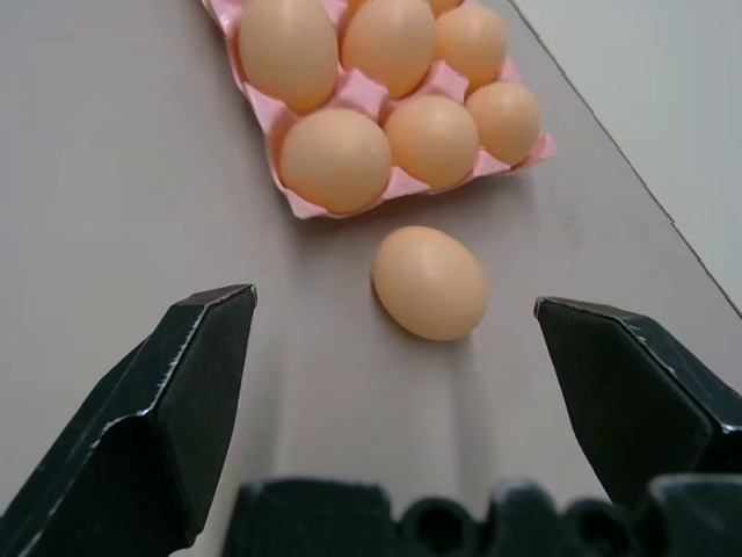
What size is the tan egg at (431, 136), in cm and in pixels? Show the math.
Actual span ≈ 3.9 cm
Opposite edges: (395, 110), (472, 166)
Apparent span = √((472 − 395)² + (166 − 110)²) = 95 px
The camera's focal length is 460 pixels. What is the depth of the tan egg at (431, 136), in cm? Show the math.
Depth = focal length × actual span / apparent span = 460 × 3.9 / 95 = 18.9 cm
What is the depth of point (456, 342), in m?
0.183
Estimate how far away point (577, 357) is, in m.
0.087
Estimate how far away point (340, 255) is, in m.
0.185
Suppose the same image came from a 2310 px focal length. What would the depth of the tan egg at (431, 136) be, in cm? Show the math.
Depth = focal length × actual span / apparent span = 2310 × 3.9 / 95 = 94.8 cm
